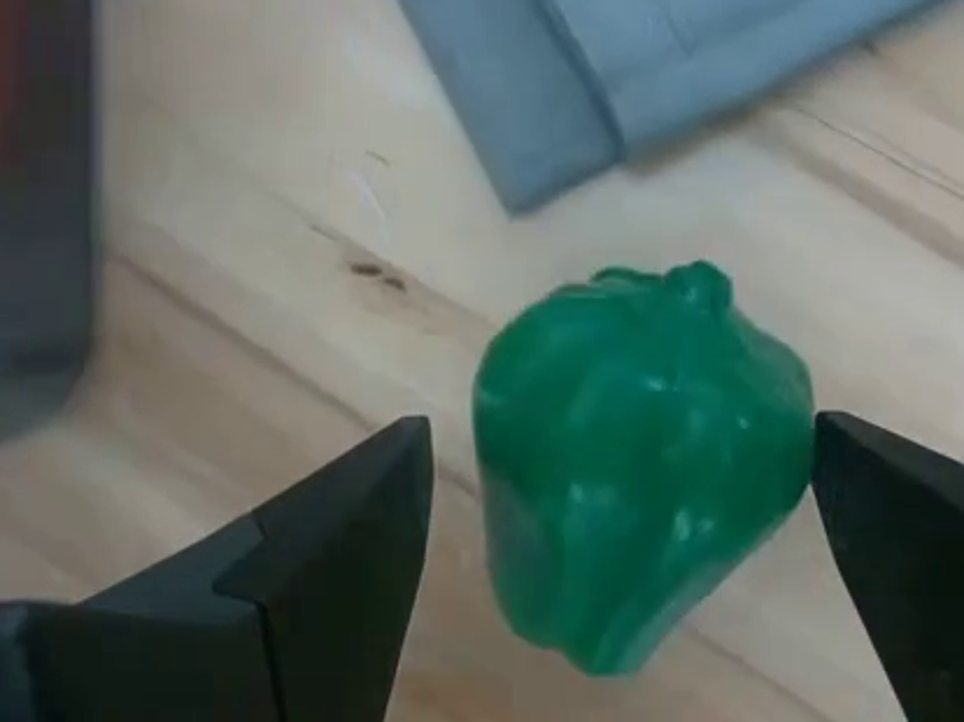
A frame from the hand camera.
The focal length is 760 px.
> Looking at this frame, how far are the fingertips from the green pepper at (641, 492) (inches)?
0.8 inches.
